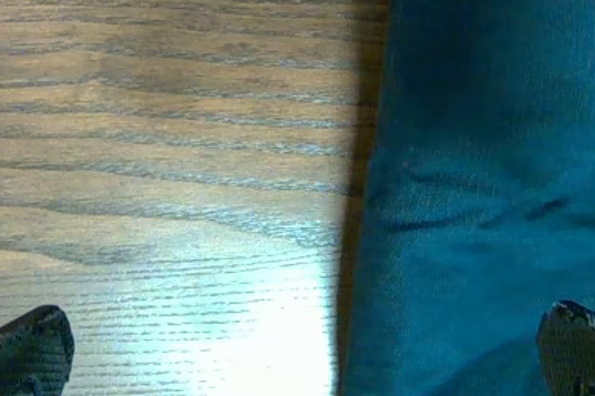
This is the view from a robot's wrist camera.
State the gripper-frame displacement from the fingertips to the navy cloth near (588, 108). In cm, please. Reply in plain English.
Should be 11.4 cm to the right, 0.1 cm up and 11.7 cm forward.
